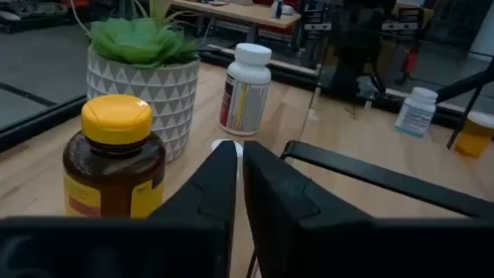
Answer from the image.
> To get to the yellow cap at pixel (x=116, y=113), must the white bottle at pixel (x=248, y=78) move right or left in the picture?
left
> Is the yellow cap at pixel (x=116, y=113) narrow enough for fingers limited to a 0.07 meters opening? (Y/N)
Y
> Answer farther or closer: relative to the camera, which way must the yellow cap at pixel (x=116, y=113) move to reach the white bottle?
farther
